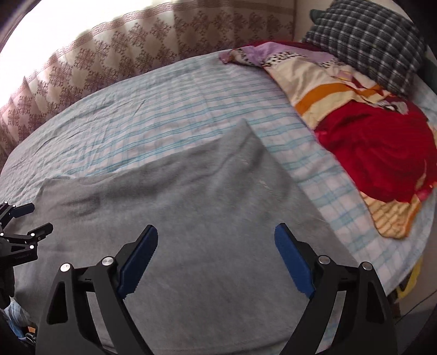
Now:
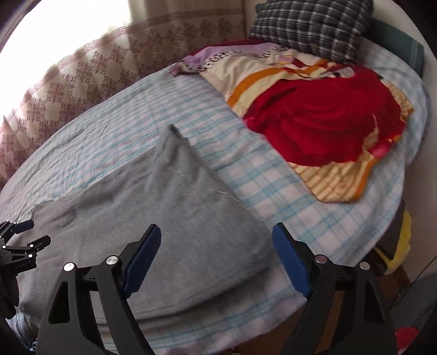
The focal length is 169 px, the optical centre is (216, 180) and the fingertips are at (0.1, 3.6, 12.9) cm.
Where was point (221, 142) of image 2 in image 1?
[292, 152]
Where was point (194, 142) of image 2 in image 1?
[262, 145]
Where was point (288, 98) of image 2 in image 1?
[362, 124]
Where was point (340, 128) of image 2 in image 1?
[405, 169]
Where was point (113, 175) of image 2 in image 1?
[158, 165]
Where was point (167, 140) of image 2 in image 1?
[248, 139]
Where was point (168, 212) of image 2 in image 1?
[247, 230]
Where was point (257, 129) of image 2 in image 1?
[329, 147]
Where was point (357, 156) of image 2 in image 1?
[410, 198]
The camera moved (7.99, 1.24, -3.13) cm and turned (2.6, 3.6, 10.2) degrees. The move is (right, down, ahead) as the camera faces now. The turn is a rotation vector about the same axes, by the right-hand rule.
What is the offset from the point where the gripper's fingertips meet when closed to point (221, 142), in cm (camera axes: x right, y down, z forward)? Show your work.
Match in image 1: (292, 152)
Lens distortion: too large to triangulate
Depth ≈ 26.0 cm
Right of the camera ≈ 0.7 cm
Down from the camera ≈ -6.0 cm
From the fingertips = (right, down, depth) - fingertips = (0.7, -6.0, 26.0) - (0.1, 3.6, 12.9) = (0.6, -9.6, 13.1) cm
Is that point where the fingertips would close? no
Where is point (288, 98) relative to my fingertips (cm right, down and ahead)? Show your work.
Match in image 1: (362, 124)
Lens distortion: too large to triangulate
Depth ≈ 21.6 cm
Right of the camera ≈ 10.8 cm
Down from the camera ≈ -12.4 cm
From the fingertips = (right, down, depth) - fingertips = (10.8, -12.4, 21.6) - (0.1, 3.6, 12.9) = (10.7, -16.0, 8.7) cm
Is that point where the fingertips would close? no
